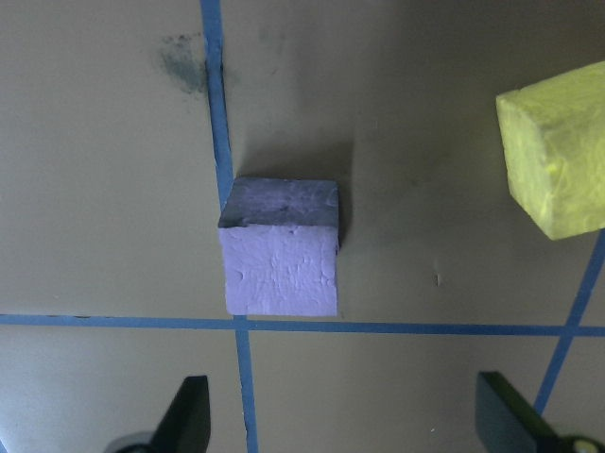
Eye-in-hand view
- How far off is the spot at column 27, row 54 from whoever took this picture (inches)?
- 9.2 inches
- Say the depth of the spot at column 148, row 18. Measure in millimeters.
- 225 millimeters
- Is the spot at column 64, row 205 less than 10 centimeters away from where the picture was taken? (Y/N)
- N
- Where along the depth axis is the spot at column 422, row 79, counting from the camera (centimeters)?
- 23.5 centimeters
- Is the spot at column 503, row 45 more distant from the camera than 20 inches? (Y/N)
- N
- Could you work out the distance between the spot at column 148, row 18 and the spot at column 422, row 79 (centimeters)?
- 14.6 centimeters
